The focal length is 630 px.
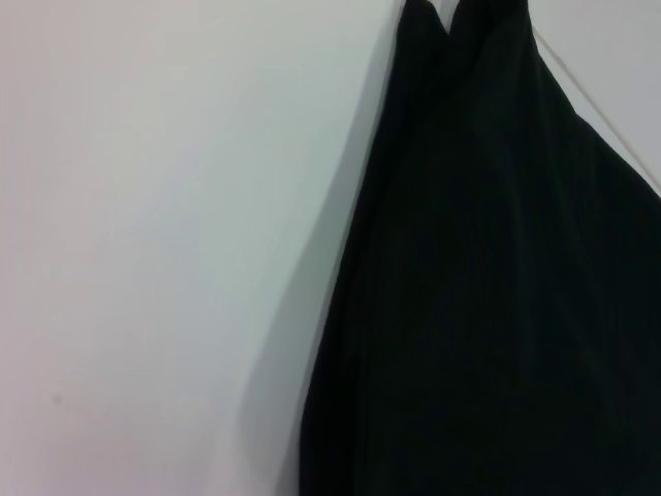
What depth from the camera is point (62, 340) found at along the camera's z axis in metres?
0.15

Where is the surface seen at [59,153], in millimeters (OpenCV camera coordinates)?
(-66, -25, 159)

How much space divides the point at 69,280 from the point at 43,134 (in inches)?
1.45

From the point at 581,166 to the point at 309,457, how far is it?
23.7cm

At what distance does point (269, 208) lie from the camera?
0.660ft

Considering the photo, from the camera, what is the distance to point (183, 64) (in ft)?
0.62

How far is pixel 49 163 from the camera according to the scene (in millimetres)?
157

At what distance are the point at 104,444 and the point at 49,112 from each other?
3.28 inches

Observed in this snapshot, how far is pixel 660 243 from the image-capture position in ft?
1.28

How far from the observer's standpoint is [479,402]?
9.23 inches

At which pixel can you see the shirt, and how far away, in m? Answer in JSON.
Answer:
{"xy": [496, 289], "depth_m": 0.250}

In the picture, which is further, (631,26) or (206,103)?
(631,26)

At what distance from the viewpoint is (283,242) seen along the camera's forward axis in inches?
7.96

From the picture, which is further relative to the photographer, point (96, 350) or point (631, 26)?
point (631, 26)

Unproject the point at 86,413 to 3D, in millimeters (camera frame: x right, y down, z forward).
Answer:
(-56, 39, 151)

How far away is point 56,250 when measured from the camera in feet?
0.51
